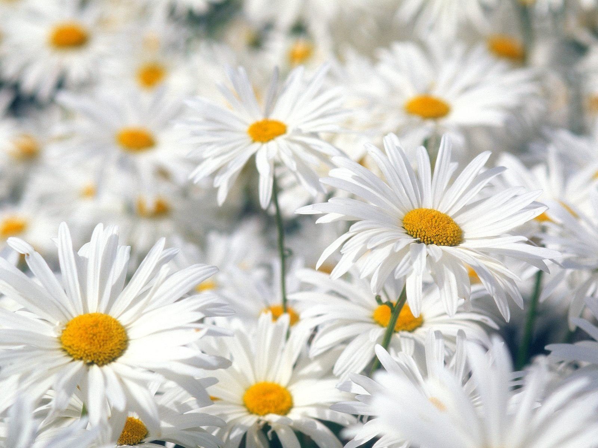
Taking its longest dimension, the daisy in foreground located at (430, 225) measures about 0.087 meters.
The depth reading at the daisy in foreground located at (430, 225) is 0.299 meters.
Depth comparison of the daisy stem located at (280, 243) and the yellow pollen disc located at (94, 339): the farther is the daisy stem.
